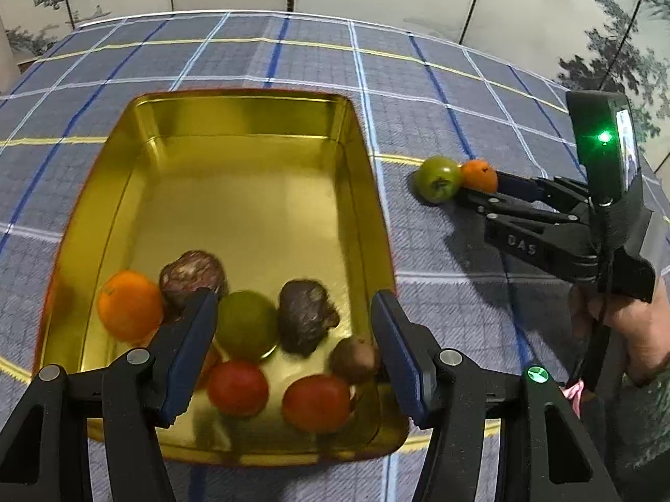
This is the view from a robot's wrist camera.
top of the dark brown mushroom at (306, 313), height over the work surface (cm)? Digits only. 3.8
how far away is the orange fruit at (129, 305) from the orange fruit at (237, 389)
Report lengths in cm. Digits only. 6.8
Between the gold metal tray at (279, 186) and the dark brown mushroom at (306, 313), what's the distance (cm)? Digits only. 11.4
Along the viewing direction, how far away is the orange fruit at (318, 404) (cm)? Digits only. 12.7
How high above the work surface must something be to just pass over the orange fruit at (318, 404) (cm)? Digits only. 2.9
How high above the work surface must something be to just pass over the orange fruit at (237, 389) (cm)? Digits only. 3.0
